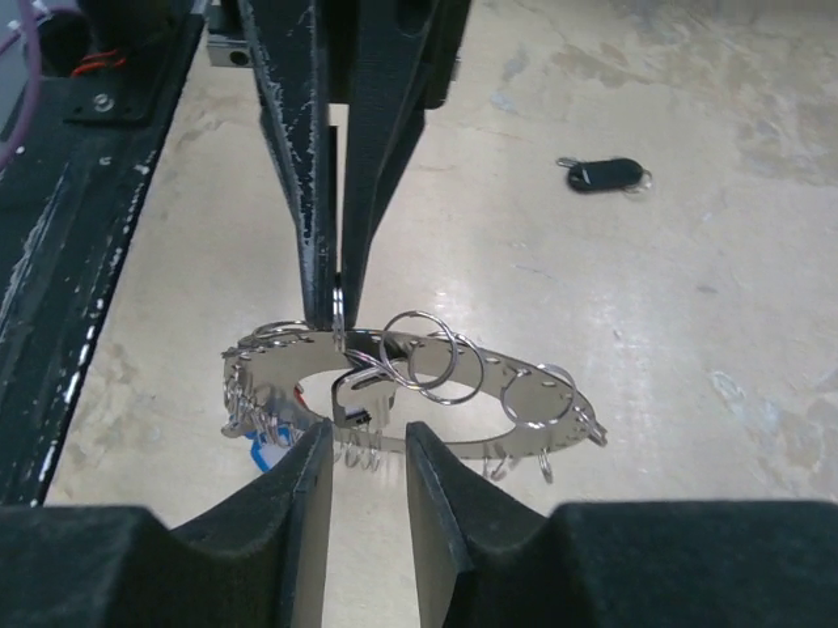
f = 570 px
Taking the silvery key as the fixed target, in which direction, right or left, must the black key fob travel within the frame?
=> left
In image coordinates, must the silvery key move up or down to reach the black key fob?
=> up
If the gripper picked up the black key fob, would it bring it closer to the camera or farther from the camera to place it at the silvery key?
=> closer
